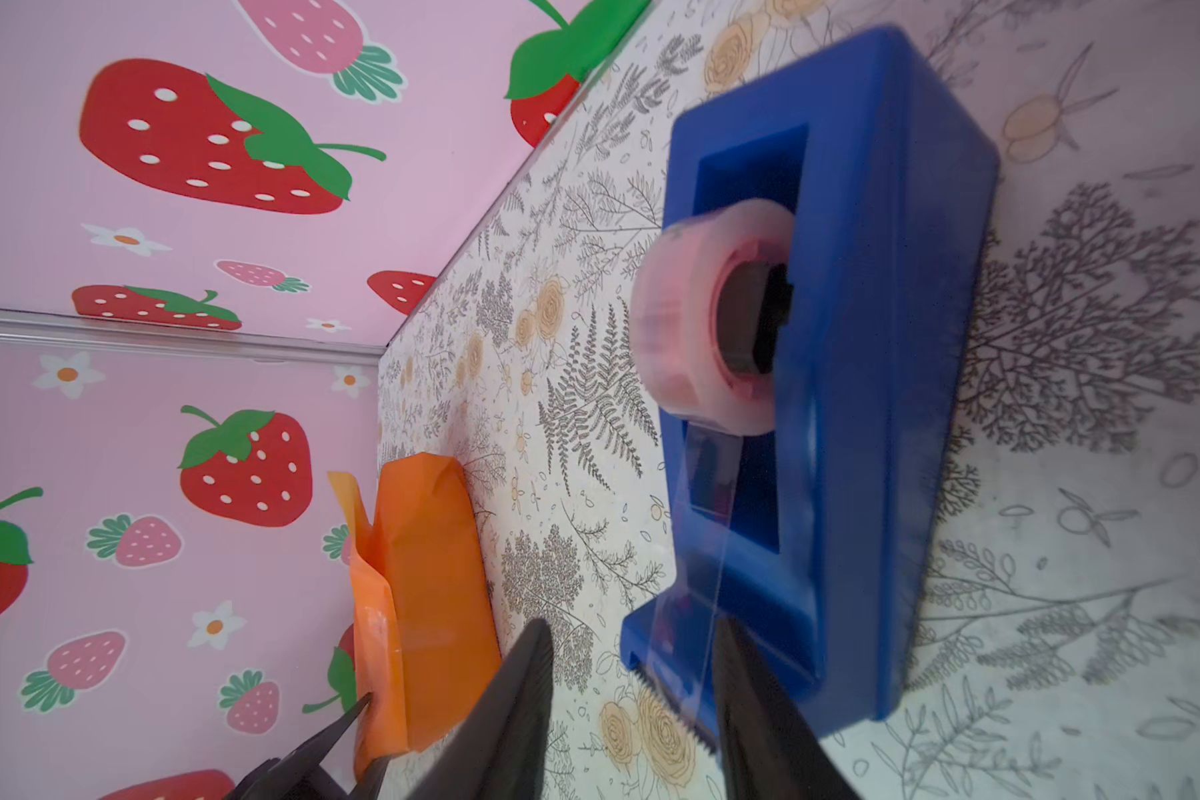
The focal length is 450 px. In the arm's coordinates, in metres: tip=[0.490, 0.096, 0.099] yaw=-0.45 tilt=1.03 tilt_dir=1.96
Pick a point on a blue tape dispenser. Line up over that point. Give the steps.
Blue tape dispenser: pixel (867, 347)
Where the gripper would land: (748, 612)
Offset right in the picture: about 0.038 m
Offset up in the picture: about 0.059 m
Picture right, in the arm's axes = (cos(yaw), sin(yaw)) = (cos(-0.45), sin(-0.45)) = (0.900, -0.435)
Picture up, in the arm's axes = (-sin(yaw), cos(yaw)) = (0.435, 0.900)
Move = offset right * picture right + offset up * picture up = 0.038 * (0.900, -0.435) + 0.059 * (0.435, 0.900) = (0.060, 0.037) m
New position = tip + move = (0.490, 0.096) + (0.060, 0.037) = (0.550, 0.133) m
Distance to move = sqrt(0.060^2 + 0.037^2) = 0.070 m
Lined up before moving (within 0.02 m)? 0.070 >= 0.02, so no
